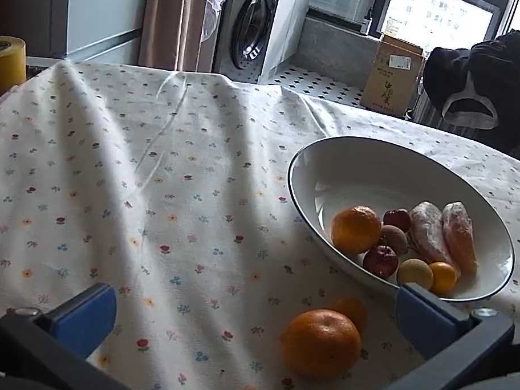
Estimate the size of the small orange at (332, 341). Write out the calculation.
True size: about 4.4 cm
Endpoints: (282, 352), (360, 336)
Size in the image = sqrt((360 - 282)^2 + (352 - 336)^2) = 80 px
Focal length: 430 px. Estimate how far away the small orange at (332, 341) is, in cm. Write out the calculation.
Distance from the camera = focal length * true size / size in the image = 430 * 4.4 / 80 = 23.7 cm
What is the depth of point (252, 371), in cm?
22.7
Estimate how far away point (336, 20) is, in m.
2.773
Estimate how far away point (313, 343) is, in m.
0.217
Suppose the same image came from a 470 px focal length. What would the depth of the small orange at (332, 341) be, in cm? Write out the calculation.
Distance from the camera = focal length * true size / size in the image = 470 * 4.4 / 80 = 25.9 cm
